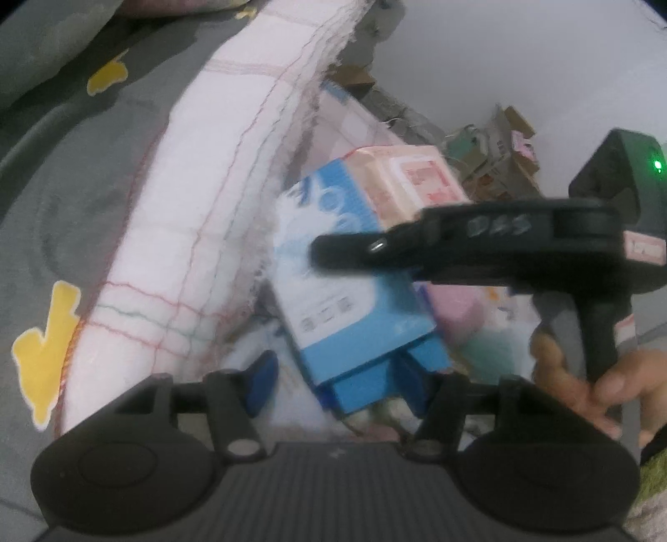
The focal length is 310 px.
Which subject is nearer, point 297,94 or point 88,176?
point 88,176

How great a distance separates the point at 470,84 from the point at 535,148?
55.3 centimetres

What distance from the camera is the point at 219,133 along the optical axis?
178 mm

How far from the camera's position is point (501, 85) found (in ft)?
4.29

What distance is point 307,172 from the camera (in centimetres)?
28.4

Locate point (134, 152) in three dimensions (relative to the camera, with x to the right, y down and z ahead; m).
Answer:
(-0.127, -0.084, 0.156)

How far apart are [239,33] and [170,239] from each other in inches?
12.38

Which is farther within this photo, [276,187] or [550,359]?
[276,187]

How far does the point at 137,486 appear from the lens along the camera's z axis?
41mm

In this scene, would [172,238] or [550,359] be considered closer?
[550,359]

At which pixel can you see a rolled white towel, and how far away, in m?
(209, 217), 0.148 m

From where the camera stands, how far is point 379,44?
1.30 metres

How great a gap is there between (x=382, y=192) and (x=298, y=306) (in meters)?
0.16

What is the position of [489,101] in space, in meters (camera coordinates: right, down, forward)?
(0.904, -1.057, 1.422)

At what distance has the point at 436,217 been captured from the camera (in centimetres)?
11.0

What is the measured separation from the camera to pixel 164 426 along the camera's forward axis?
62 millimetres

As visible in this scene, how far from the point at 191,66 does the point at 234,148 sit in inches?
5.44

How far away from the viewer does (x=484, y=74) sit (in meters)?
1.29
